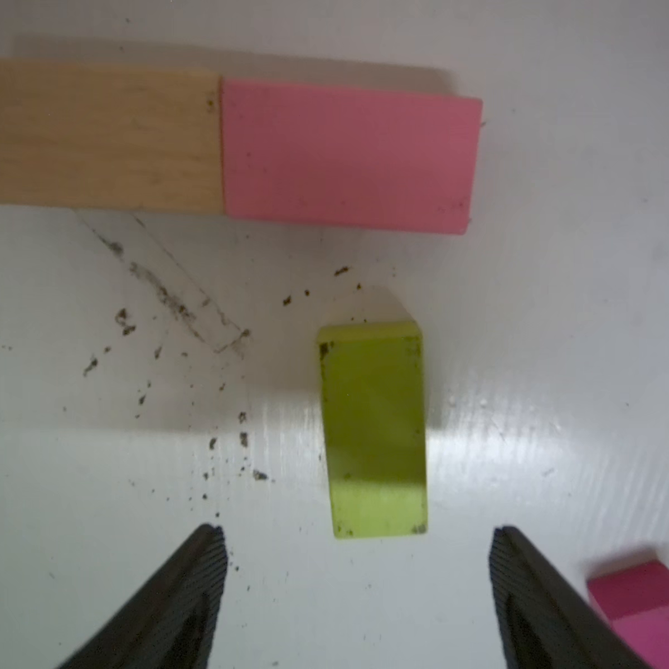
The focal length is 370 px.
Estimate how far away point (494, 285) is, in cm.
10.8
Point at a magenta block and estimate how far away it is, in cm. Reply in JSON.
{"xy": [641, 600], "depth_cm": 12.8}
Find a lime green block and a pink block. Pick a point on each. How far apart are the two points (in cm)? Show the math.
Lime green block: at (370, 356), depth ≈ 9.9 cm
Pink block: at (333, 156), depth ≈ 8.7 cm
Gap in the image plane ≈ 4.5 cm
Depth gap = 9.9 - 8.7 = 1.2 cm
Distance = sqrt(gap in the image plane^2 + depth gap^2) = sqrt(4.5^2 + 1.2^2) = 4.7 cm
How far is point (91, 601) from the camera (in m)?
0.138
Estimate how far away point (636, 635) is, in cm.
12.9
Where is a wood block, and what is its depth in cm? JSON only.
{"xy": [80, 135], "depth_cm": 8.6}
